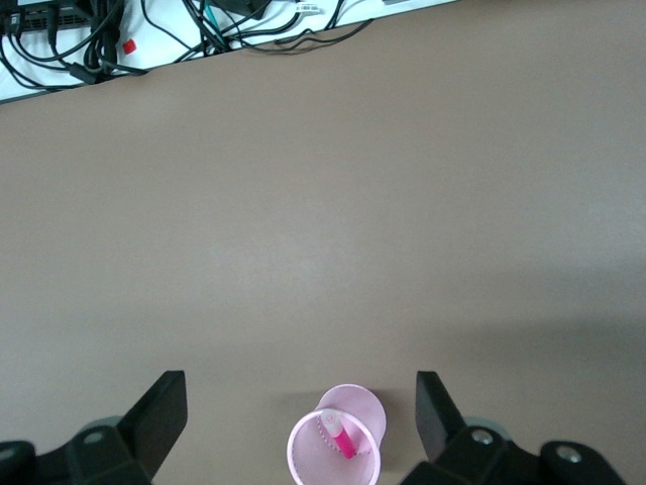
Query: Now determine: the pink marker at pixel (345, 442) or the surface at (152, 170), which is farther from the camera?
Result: surface at (152, 170)
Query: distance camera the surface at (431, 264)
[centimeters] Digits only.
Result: 45.1
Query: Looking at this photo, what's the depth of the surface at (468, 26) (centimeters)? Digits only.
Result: 45.7
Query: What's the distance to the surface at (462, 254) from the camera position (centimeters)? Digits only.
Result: 44.3
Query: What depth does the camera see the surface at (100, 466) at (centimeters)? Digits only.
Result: 9.0
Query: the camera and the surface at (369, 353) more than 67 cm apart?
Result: No
